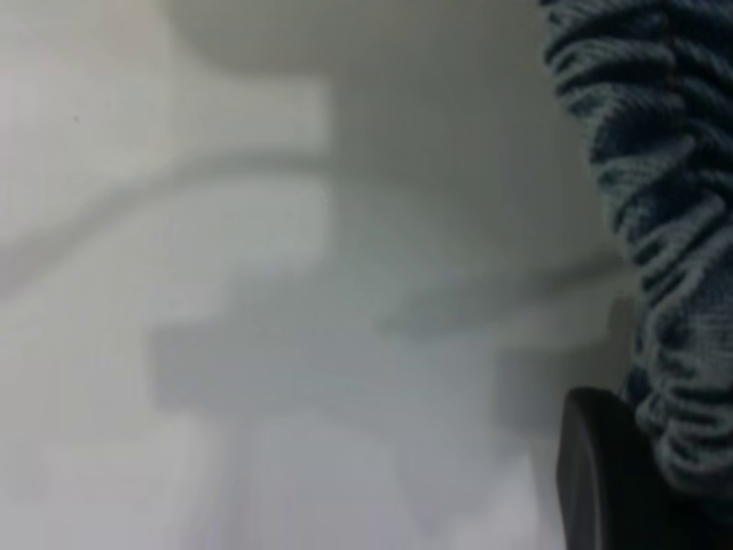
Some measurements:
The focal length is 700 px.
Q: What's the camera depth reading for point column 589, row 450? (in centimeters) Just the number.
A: 10.4
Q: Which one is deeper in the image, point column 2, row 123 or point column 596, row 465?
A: point column 2, row 123
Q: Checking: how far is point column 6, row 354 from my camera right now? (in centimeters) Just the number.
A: 14.3
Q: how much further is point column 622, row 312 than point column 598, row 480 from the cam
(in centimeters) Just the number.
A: 5.5
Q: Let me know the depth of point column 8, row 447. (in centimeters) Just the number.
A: 14.7
